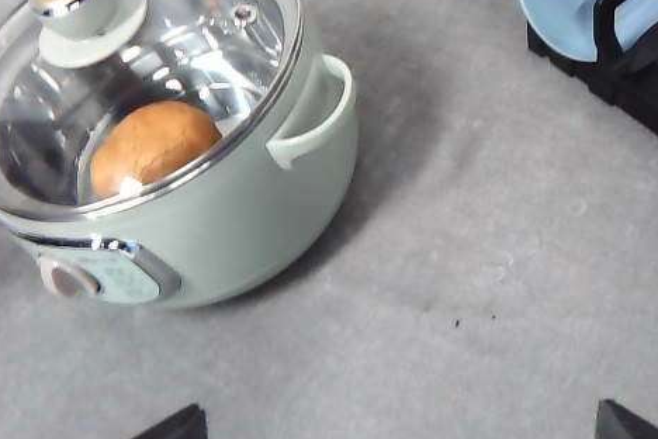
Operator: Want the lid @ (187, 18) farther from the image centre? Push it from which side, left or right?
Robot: Right.
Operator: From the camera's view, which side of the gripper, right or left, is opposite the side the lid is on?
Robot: Right.
